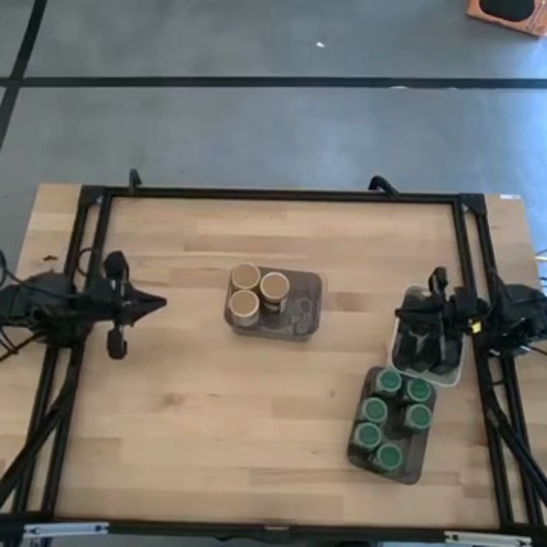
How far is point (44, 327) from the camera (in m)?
0.910
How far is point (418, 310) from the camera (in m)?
0.882
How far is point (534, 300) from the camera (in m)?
0.793
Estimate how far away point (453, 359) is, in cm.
81.7
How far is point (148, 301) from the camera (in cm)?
89.9
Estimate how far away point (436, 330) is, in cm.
84.8
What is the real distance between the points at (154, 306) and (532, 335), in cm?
67.1
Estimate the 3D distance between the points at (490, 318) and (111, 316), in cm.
67.4
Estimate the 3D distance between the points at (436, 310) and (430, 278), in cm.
7.9
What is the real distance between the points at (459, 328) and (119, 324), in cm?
61.0
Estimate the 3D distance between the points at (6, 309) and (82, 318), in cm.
13.1
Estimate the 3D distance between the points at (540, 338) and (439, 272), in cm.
20.3
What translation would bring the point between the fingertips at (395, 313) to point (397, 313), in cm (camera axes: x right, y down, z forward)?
0.3, 0.0, 0.2
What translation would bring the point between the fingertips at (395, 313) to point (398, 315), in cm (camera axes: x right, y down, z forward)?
0.4, 0.2, -0.7
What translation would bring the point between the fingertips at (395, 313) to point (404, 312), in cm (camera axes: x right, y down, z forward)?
1.5, -0.3, -0.5
